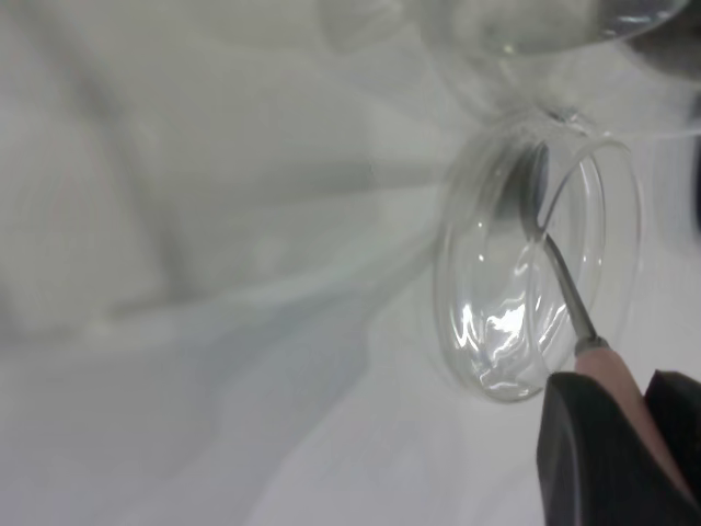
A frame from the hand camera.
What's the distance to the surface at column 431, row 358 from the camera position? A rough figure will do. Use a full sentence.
The depth at the surface at column 431, row 358 is 185 mm.
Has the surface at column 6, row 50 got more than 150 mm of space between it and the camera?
No.
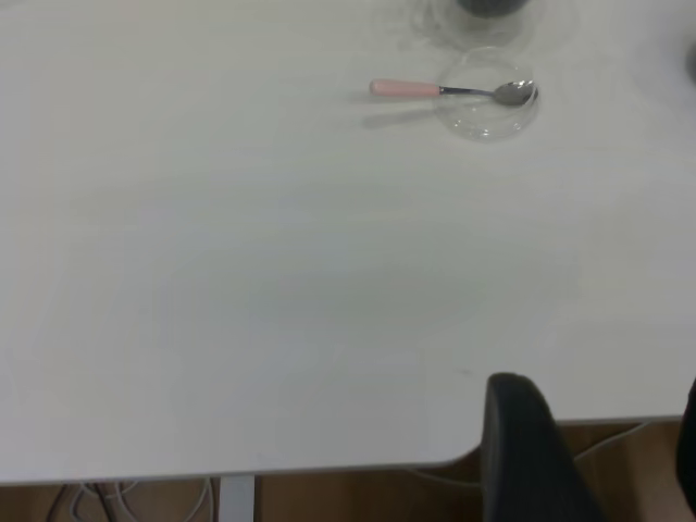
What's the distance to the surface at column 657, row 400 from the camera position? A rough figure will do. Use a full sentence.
The depth at the surface at column 657, row 400 is 462 mm.
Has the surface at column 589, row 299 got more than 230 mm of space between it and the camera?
Yes.
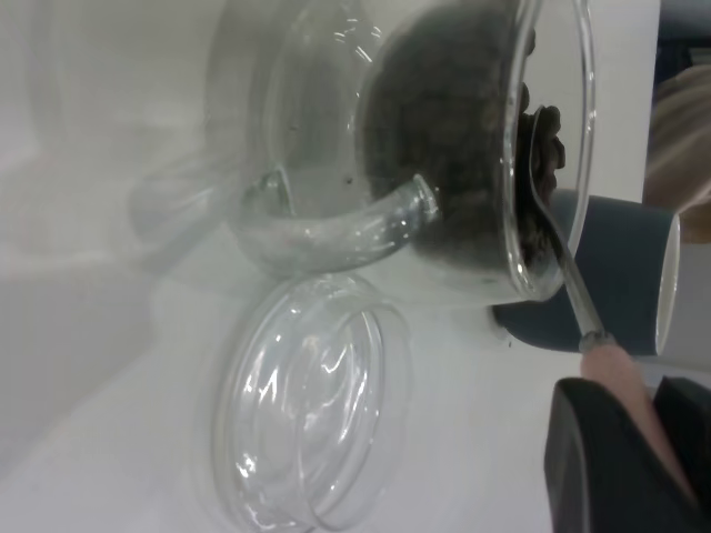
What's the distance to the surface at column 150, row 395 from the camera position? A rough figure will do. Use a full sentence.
The depth at the surface at column 150, row 395 is 175 mm.
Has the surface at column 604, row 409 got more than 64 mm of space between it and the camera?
Yes.
